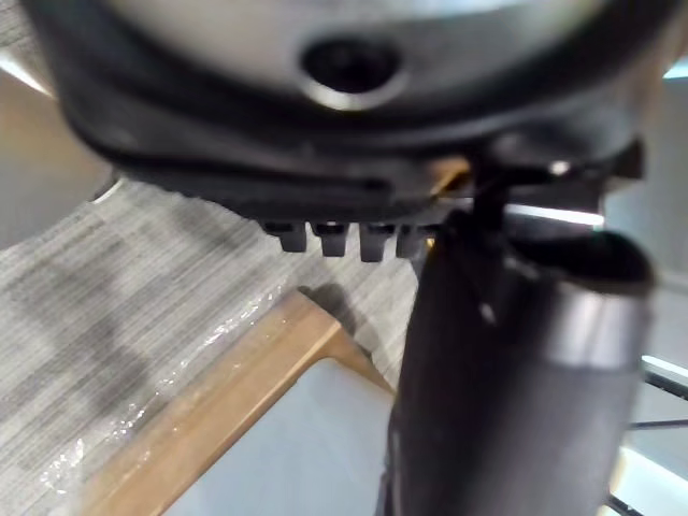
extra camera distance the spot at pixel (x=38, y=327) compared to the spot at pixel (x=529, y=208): 18.5 inches
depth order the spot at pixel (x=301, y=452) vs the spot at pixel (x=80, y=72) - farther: the spot at pixel (x=301, y=452)
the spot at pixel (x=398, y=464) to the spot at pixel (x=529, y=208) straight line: 2.4 inches
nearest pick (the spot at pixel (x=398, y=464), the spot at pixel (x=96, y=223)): the spot at pixel (x=398, y=464)
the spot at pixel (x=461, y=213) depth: 2.5 inches
